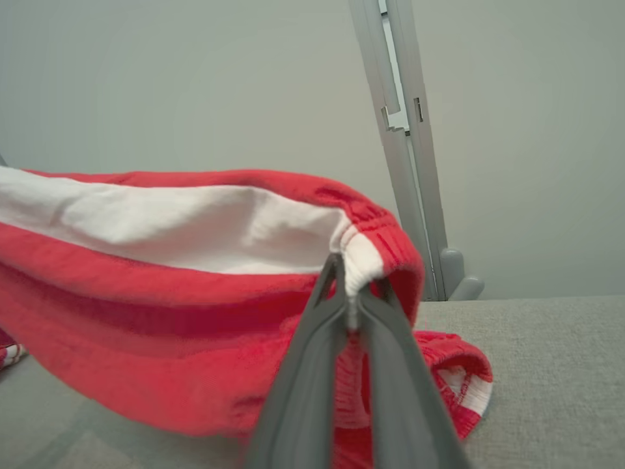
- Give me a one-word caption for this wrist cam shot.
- Fabric
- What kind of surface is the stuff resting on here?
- It's a flat, light grey surface with a slightly speckled texture.
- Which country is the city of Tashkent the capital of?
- Tashkent is the capital of Uzbekistan.
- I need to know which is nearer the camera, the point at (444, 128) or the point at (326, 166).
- The point at (444, 128), I think.
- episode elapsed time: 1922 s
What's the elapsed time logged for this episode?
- 1922 seconds
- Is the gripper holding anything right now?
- Yes, its grey fingers are pinching the edge of a red and white piece of cloth.
